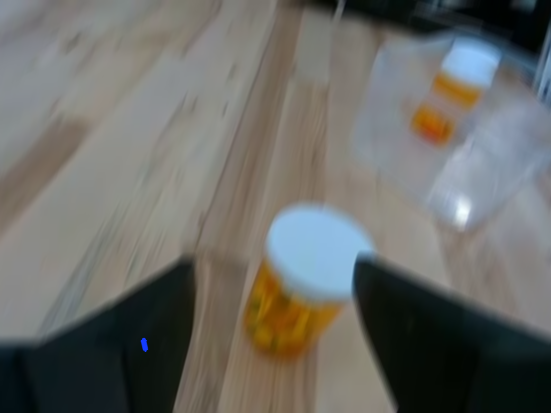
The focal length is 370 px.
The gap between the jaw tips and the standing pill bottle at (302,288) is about 0.04 m.
